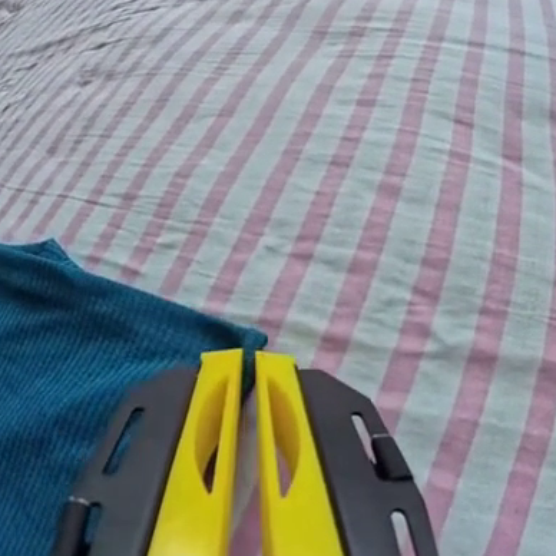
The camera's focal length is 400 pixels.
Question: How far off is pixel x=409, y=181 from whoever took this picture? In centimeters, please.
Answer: 26.7

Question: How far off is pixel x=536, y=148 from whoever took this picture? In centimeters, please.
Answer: 26.5

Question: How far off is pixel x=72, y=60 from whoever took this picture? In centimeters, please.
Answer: 51.4

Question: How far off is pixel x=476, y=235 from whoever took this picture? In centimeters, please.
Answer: 23.6

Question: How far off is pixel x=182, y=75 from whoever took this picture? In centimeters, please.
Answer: 40.2

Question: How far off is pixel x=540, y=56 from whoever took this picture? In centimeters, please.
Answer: 32.1

